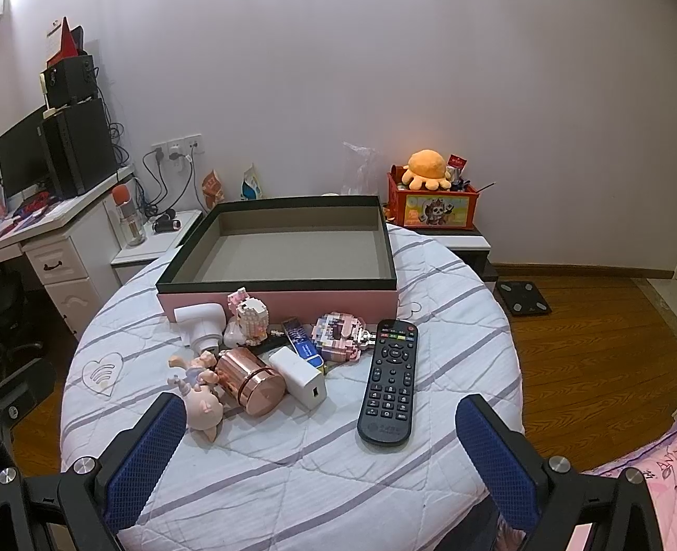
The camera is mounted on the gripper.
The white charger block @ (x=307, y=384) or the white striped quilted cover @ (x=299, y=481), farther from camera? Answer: the white charger block
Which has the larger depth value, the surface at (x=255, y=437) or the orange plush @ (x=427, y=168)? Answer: the orange plush @ (x=427, y=168)
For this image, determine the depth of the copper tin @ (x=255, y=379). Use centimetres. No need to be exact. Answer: about 26 cm
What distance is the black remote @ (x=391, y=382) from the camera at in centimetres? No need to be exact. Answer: about 28 cm
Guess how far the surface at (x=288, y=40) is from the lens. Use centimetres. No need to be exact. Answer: about 98 cm
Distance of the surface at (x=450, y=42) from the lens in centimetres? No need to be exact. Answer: about 98 cm
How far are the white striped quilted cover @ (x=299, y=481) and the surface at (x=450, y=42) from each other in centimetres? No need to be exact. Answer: about 142 cm
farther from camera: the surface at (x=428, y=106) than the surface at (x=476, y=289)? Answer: yep
